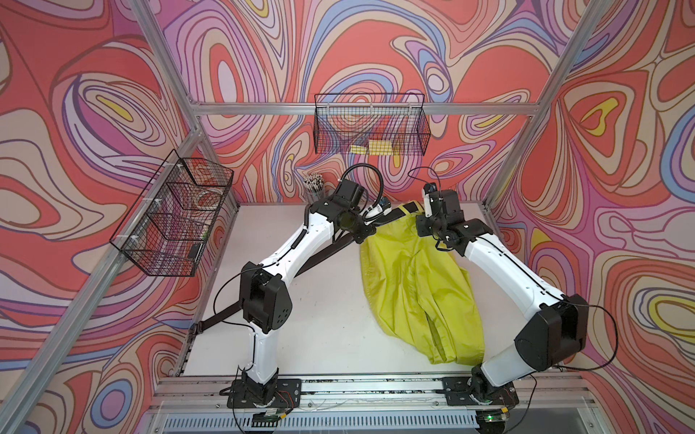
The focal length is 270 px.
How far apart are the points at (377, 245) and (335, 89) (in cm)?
55.6
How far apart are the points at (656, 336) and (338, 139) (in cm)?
102.8
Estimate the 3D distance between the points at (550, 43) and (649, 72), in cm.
29.4
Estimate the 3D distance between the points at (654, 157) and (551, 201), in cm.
30.3
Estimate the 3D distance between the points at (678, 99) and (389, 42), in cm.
67.7
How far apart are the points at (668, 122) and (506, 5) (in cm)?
49.1
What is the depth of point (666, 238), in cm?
56.3
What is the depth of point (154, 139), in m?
0.762
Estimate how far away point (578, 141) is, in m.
0.774
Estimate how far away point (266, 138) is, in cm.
102.4
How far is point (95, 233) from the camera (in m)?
0.583
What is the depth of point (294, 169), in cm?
113.4
